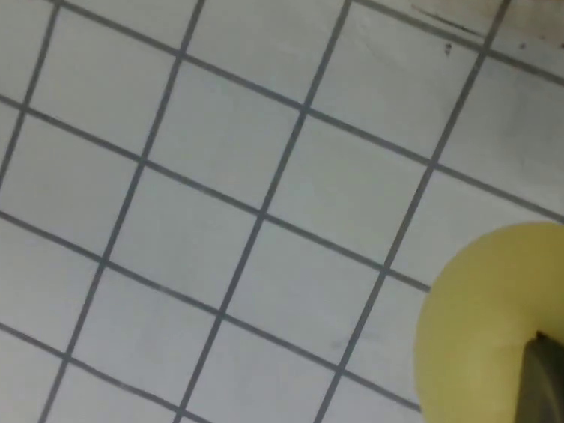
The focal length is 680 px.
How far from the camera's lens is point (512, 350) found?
10.9 cm

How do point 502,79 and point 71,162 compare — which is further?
point 71,162

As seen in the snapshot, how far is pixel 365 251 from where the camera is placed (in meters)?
0.248

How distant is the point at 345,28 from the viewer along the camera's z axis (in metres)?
0.242

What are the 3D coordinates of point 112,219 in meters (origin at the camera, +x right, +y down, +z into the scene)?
(-0.067, 0.003, 0.273)

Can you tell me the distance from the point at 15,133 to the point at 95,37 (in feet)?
0.171

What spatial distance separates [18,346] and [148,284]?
0.216 feet

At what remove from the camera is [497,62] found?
0.755 feet

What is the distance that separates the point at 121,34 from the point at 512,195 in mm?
157

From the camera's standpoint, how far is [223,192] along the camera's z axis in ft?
0.853

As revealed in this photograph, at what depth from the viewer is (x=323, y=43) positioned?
0.244 metres

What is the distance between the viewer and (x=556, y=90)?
0.227m

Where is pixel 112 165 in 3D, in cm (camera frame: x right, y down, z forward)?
(-6.6, -1.8, 27.0)

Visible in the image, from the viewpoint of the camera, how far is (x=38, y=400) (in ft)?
0.946

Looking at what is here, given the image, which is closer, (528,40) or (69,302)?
(528,40)

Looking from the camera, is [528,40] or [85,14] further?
[85,14]

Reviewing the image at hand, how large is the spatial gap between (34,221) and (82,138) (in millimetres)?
41

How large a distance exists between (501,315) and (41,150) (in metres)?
0.216

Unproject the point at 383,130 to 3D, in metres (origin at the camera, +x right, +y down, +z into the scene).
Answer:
(0.036, -0.029, 0.243)

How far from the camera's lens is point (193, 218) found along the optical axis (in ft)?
0.867
